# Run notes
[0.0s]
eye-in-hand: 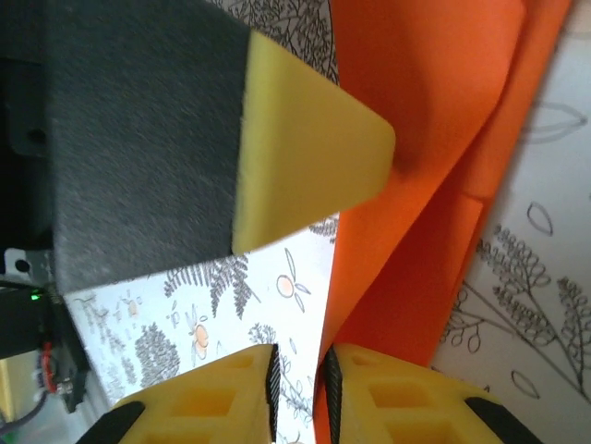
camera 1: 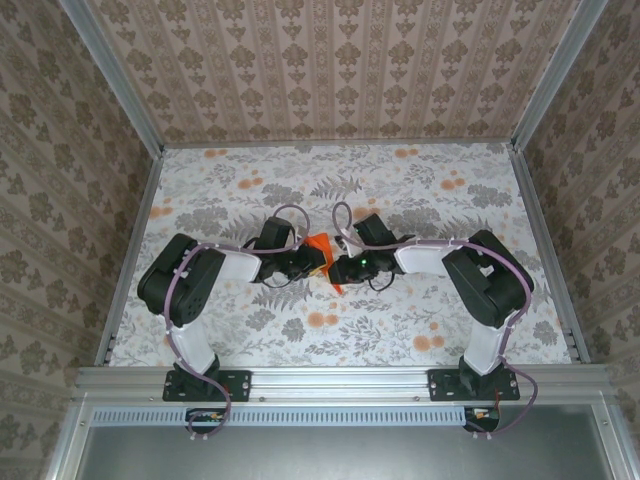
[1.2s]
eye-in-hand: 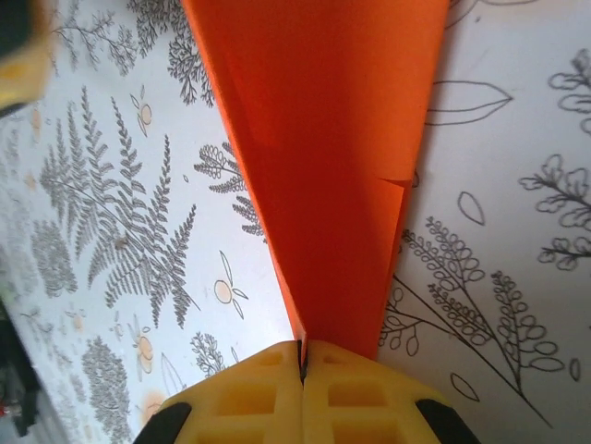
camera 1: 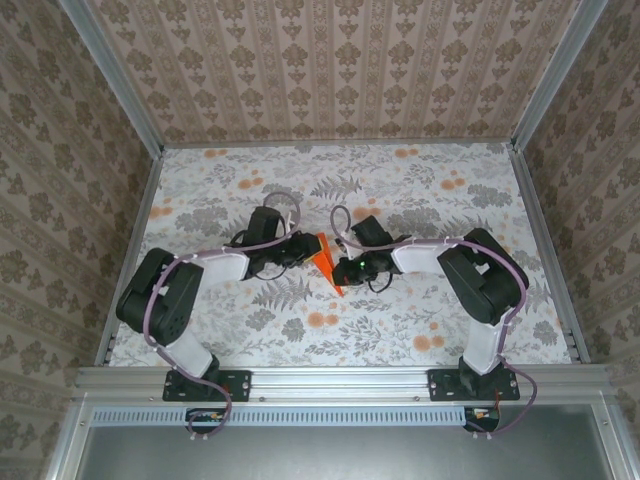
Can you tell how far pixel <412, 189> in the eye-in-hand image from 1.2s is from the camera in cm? 7.6 cm
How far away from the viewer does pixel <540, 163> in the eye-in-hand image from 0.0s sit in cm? 7.4 cm
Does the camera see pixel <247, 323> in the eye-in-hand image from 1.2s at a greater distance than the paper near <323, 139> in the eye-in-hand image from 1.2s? yes
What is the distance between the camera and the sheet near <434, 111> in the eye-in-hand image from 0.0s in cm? 8.5 cm
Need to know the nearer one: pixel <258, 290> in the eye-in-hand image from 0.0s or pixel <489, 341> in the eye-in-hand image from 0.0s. pixel <489, 341> in the eye-in-hand image from 0.0s
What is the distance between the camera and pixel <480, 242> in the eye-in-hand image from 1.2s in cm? 6.8 cm
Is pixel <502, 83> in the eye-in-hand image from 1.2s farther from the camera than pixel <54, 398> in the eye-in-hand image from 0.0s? no
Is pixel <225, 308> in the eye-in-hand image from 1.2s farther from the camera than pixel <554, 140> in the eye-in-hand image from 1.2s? yes
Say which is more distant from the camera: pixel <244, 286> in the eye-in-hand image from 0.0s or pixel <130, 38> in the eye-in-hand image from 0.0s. pixel <244, 286> in the eye-in-hand image from 0.0s
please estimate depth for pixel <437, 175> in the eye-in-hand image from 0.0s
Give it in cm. 8.5 cm
